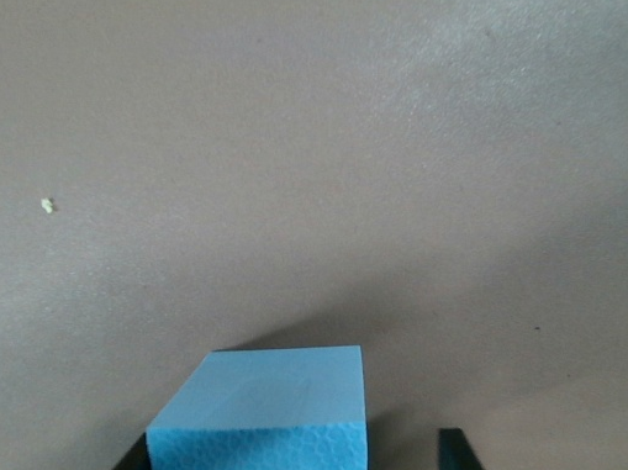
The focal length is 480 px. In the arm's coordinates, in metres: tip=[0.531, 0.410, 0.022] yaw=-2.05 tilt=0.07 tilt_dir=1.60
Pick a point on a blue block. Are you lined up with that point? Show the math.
Blue block: pixel (262, 461)
Where the gripper would land: (304, 440)
Error right in the picture ≈ -0.006 m
Error up in the picture ≈ 0.016 m, ignoring height (the point only appears below the landing spot because of the viewpoint)
Picture right, in the arm's axes = (cos(yaw), sin(yaw)) = (cos(-2.05), sin(-2.05)) = (-0.461, -0.887)
Picture up, in the arm's axes = (-sin(yaw), cos(yaw)) = (0.887, -0.461)
Move = error right * picture right + error up * picture up = -0.006 * (-0.461, -0.887) + 0.016 * (0.887, -0.461) = (0.017, -0.002) m
New position = tip + move = (0.531, 0.410) + (0.017, -0.002) = (0.548, 0.408) m
Distance to move = sqrt(0.017^2 + (-0.002)^2) = 0.017 m
Lined up (within 0.02 m)? 0.017 < 0.02, so yes
